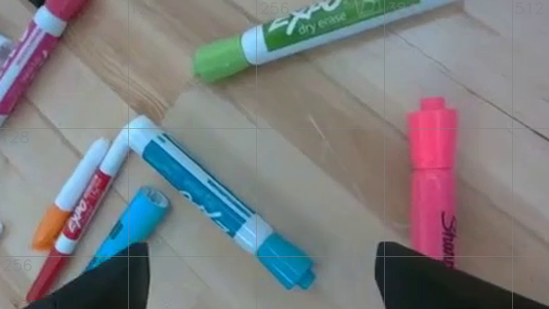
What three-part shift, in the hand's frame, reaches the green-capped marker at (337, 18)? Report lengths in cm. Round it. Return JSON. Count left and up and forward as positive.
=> {"left_cm": -4, "up_cm": 6, "forward_cm": 9}
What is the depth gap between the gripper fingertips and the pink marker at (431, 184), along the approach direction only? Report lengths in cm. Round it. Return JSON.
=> {"result_cm": 6}
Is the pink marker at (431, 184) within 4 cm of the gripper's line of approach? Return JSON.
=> {"result": false}
